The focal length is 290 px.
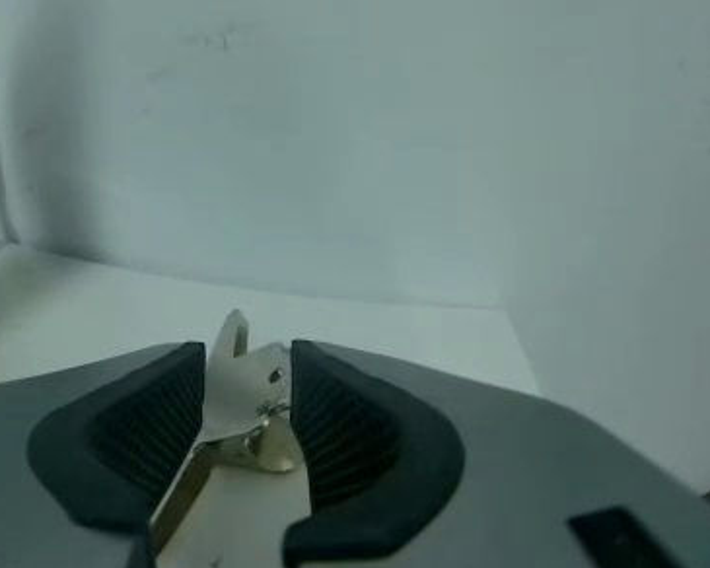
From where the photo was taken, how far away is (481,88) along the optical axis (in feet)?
0.56

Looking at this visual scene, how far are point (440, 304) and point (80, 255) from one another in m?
0.44

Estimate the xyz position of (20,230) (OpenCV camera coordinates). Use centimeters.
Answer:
(-57.2, -4.9, 29.7)

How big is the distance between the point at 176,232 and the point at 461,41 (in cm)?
29.1

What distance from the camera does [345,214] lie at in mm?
225

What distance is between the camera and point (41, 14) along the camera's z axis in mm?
111

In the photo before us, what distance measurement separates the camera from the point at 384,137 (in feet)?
0.63

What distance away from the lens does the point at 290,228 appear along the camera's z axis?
0.24 m

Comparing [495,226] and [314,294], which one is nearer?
[495,226]

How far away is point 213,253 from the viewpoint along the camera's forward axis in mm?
258

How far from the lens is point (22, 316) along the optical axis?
0.644 ft

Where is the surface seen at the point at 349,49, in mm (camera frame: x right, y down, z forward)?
(6, -152, 159)

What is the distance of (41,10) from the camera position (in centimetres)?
10.8

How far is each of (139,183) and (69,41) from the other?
0.635 feet

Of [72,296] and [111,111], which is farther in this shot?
[72,296]

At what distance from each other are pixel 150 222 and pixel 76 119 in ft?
0.52
